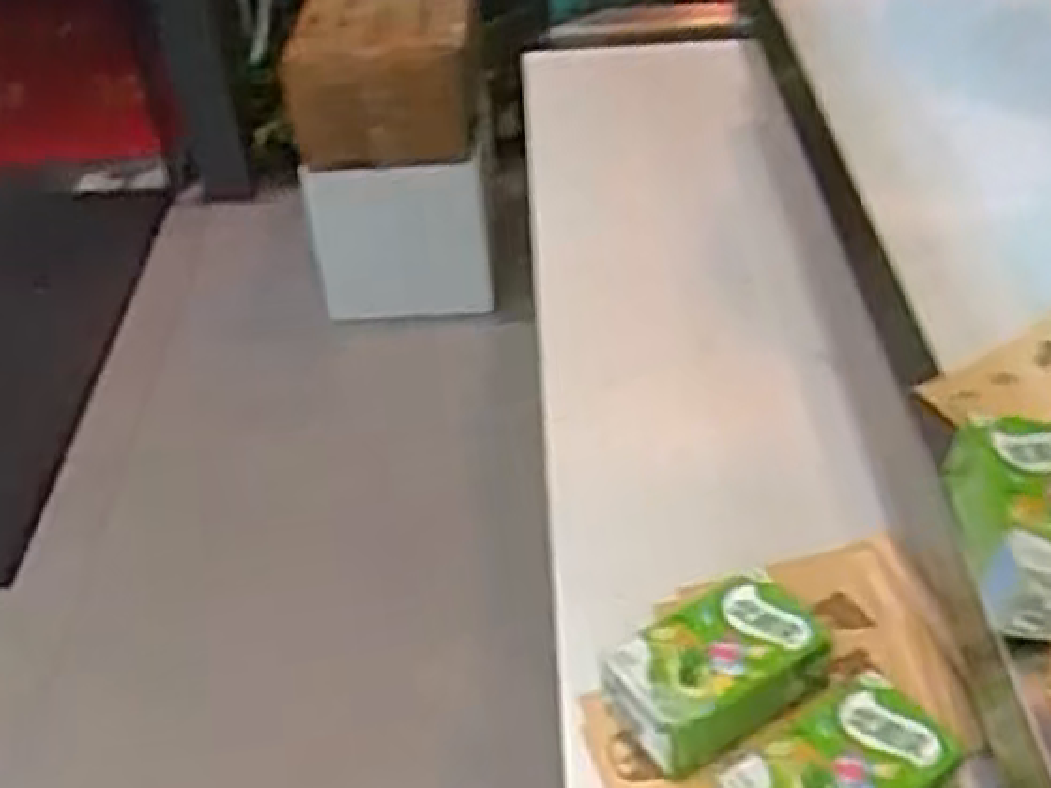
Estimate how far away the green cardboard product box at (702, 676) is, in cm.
69.2
